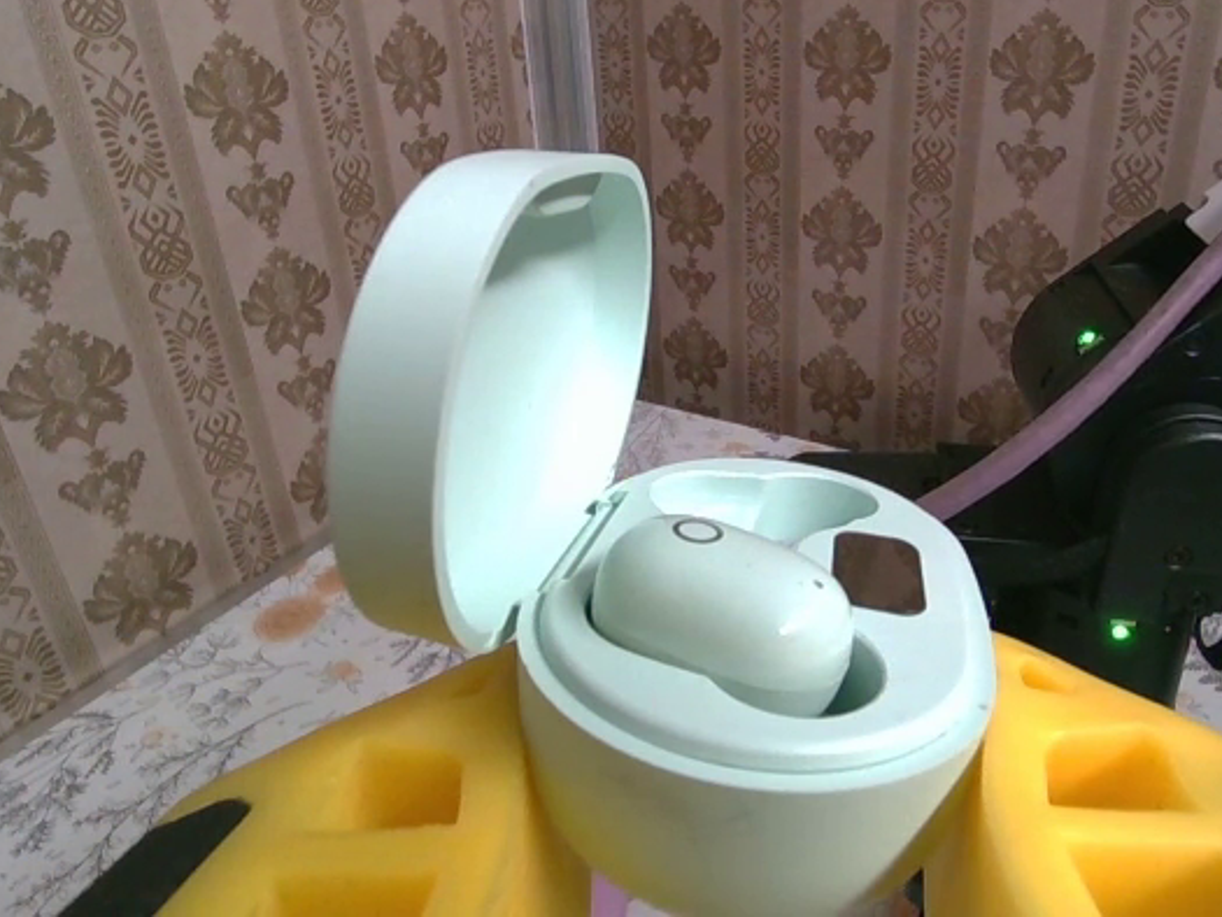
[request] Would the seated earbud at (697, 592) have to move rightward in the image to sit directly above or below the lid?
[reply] no
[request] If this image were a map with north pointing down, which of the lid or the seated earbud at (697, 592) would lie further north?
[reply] the seated earbud
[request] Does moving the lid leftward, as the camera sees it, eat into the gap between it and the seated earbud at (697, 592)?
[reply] no
